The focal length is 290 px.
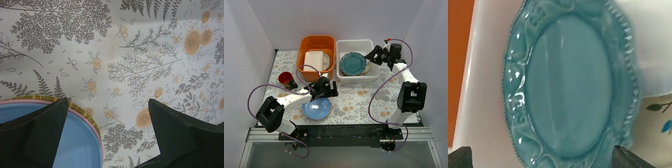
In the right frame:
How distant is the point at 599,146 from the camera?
23.4cm

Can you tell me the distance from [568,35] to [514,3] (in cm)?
12.1

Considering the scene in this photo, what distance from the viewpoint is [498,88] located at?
35.7 cm

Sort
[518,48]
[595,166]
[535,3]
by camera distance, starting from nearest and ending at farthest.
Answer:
[595,166]
[535,3]
[518,48]

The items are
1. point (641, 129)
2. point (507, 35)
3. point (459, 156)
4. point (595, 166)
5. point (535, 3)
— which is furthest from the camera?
point (507, 35)

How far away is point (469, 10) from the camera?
0.36m

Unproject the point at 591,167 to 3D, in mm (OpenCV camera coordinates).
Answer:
(26, 69, 234)

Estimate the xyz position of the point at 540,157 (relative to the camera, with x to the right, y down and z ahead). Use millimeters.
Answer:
(-21, 77, 300)

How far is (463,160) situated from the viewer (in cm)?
12.6

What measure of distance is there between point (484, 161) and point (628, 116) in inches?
8.55

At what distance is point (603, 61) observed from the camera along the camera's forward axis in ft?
0.77

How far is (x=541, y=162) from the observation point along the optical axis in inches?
11.62

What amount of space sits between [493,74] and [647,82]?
190mm

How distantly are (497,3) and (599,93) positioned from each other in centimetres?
18.3

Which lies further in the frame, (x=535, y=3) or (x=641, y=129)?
(x=535, y=3)

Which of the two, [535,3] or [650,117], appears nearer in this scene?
[650,117]

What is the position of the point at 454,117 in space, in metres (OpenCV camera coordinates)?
(-0.137, 0.044, 0.369)

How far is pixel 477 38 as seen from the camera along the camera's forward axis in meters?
0.34

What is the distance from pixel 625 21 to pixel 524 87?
0.16 m

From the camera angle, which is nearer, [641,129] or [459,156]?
[459,156]

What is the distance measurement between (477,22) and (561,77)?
0.420ft

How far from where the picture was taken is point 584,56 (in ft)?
0.85

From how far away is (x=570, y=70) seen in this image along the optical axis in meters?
0.28
